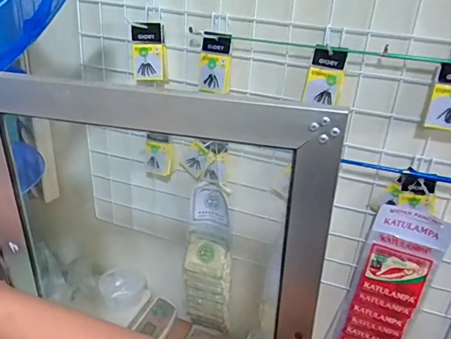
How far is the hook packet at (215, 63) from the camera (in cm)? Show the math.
Edge pixels: (216, 33), (214, 93)
Real size ≈ 9.8 cm
Size in pixels = √((216 - 214)² + (93 - 33)²) = 60 px
Focal length ≈ 420 px
Depth = focal length × real size / size in pixels = 420 × 9.8 / 60 = 68.6 cm
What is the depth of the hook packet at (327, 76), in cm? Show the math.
Edge pixels: (326, 47), (312, 105)
Real size ≈ 9.0 cm
Size in pixels = √((326 - 312)² + (105 - 47)²) = 60 px
Depth = focal length × real size / size in pixels = 420 × 9.0 / 60 = 63.0 cm
